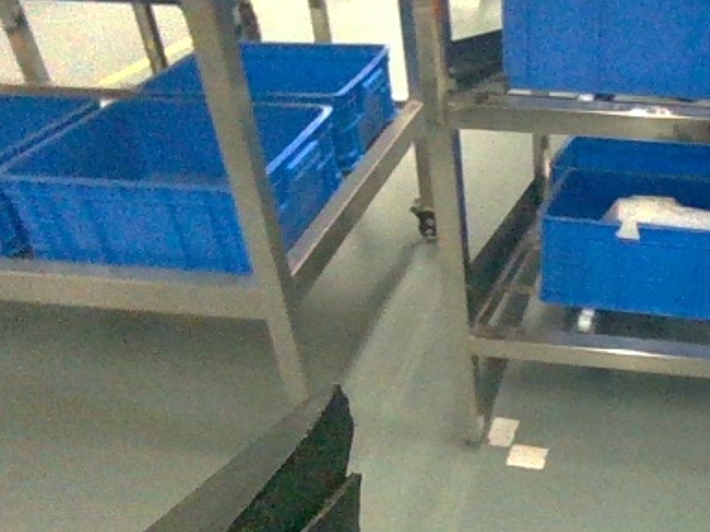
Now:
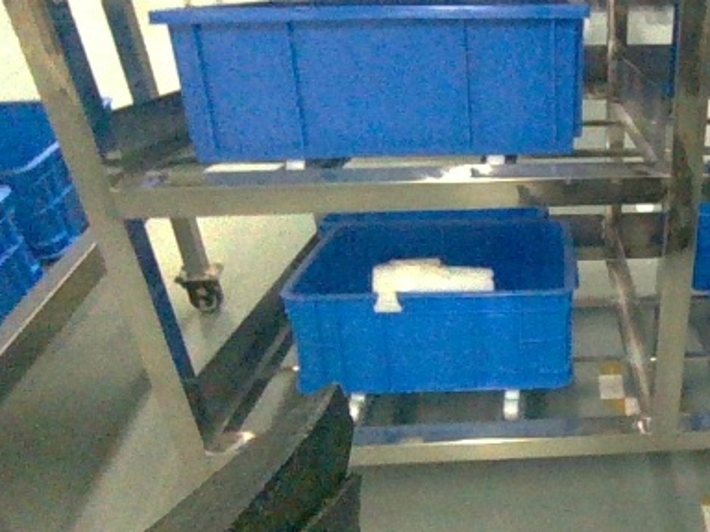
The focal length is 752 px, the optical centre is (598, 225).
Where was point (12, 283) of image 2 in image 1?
[323, 184]
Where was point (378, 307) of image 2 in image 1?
[620, 233]
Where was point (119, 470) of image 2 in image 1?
[369, 356]
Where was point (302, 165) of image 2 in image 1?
[590, 98]
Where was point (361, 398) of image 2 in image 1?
[590, 312]
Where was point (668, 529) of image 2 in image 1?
out of view
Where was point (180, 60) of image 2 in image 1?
[507, 4]
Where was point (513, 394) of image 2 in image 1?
out of view
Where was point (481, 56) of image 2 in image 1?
out of view
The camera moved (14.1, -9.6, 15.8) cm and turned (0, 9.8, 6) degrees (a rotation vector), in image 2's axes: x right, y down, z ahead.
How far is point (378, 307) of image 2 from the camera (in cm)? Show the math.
Match in image 1: (620, 233)
Lens distortion: small
Corrected for the turn = (620, 233) rotated by (0, -9.8, -6) degrees = (492, 237)
Disparity in x = 492 - 378 = 114 px
Pixels from centre = 492 - 598 = -106 px
Depth = (focal length * move right - pixels from centre * move ahead) / disparity = (752 * 14.1 - (-106) * 15.8) / 114 = (10603.2 - (-1674.8)) / 114 = 12278 / 114 = 107.7 cm
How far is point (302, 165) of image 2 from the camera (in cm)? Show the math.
Match in image 1: (590, 98)
Lens distortion: small
Corrected for the turn = (590, 98) rotated by (0, -9.8, -6) degrees = (446, 104)
Disparity in x = 446 - 302 = 144 px
Pixels from centre = 446 - 598 = -152 px
Depth = (focal length * move right - pixels from centre * move ahead) / disparity = (752 * 14.1 - (-152) * 15.8) / 144 = (10603.2 - (-2401.6)) / 144 = 13004.8 / 144 = 90.3 cm
